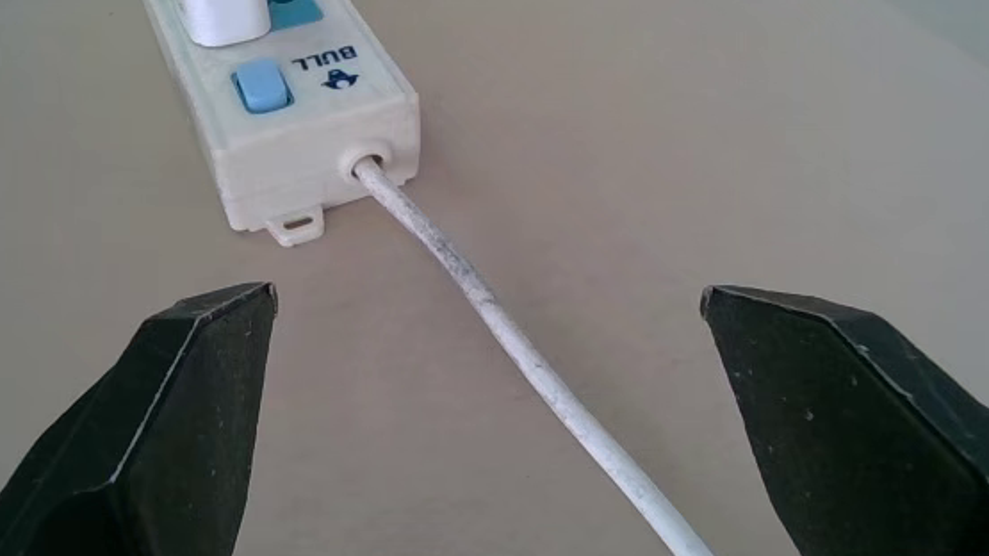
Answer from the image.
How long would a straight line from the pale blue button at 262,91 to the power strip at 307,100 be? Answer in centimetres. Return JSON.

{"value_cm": 1.2}

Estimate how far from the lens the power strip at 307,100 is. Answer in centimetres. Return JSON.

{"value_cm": 19.3}

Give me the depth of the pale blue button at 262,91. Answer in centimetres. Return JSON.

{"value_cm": 18.8}

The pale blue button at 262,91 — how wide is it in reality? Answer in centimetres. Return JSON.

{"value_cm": 1.3}

